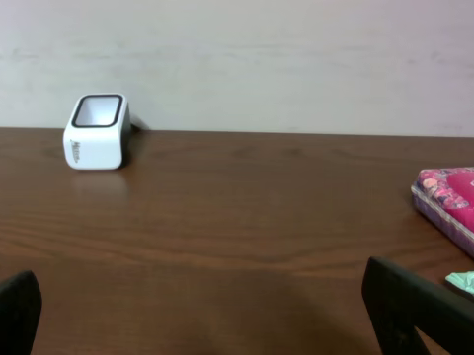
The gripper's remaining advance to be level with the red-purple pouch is 8.8 in.
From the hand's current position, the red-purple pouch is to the right.
